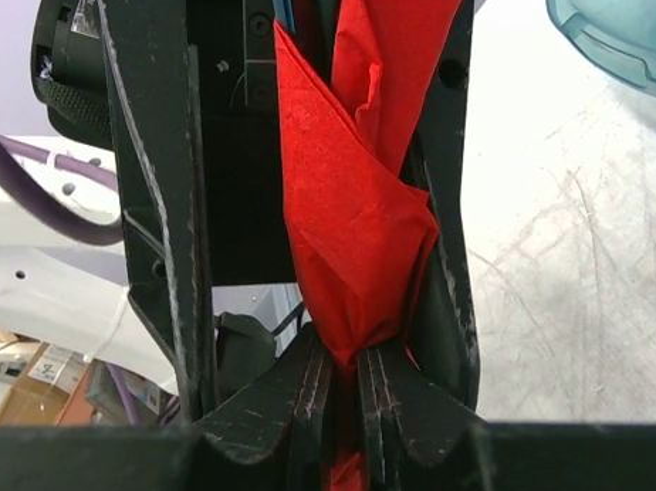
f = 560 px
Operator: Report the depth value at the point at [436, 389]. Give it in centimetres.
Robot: 9.3 cm
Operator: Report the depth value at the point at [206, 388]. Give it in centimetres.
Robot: 9.9 cm
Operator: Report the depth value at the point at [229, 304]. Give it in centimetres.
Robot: 83.9 cm
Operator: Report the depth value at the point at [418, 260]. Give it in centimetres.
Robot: 11.4 cm
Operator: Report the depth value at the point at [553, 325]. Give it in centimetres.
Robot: 37.9 cm
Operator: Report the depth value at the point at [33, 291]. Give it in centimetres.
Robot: 40.7 cm
